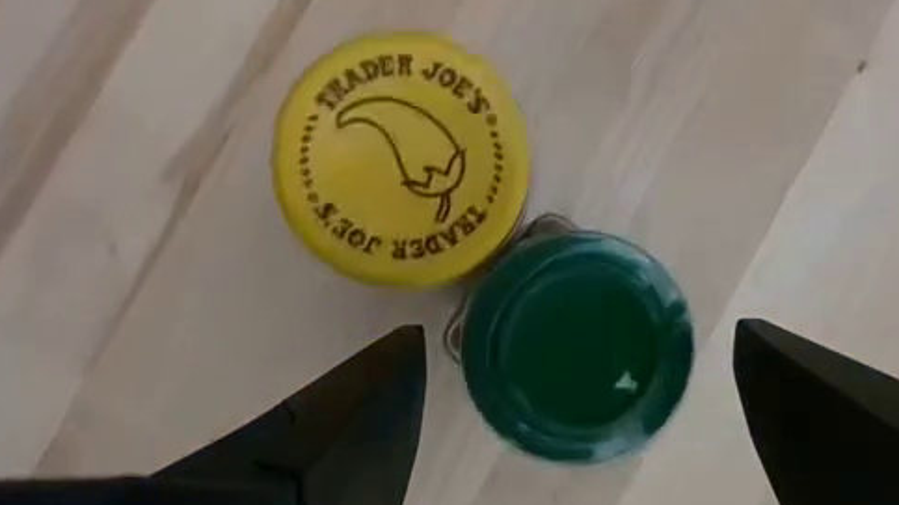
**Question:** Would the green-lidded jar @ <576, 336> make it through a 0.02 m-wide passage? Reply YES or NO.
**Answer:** NO

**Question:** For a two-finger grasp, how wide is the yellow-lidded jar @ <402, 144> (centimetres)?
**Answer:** 4.7 cm, roughly.

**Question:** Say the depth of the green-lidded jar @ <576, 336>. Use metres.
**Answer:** 0.112 m.

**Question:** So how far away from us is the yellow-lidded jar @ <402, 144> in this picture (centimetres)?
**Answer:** Somewhere near 11.1 cm.

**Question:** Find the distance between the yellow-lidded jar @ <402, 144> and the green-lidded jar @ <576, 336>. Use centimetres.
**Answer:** Roughly 4.8 cm.

